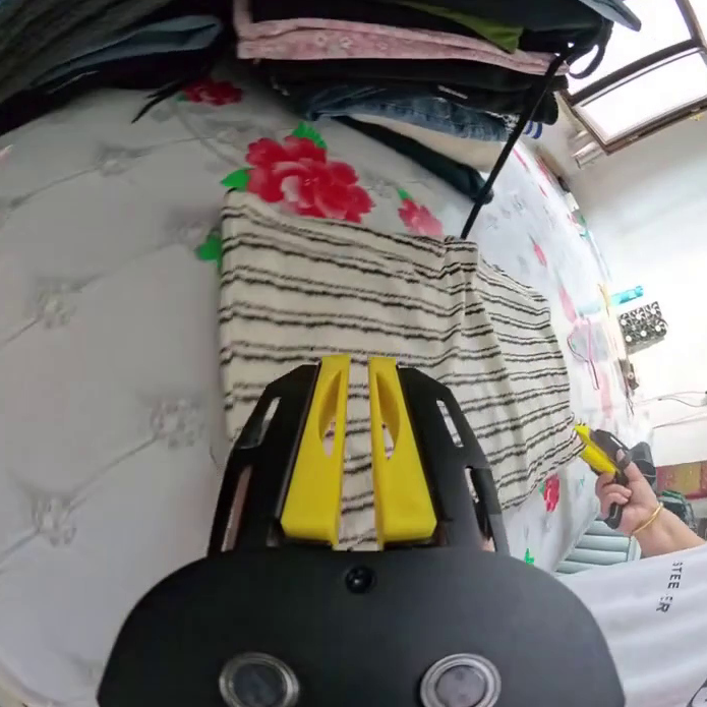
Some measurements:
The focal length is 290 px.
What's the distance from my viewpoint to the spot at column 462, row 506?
I'd say 6.3cm.
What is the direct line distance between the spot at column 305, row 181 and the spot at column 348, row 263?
~10.8cm
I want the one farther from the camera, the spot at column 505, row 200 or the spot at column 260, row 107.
The spot at column 505, row 200, it's more distant.
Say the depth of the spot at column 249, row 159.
The spot at column 249, row 159 sits about 23.0cm away.
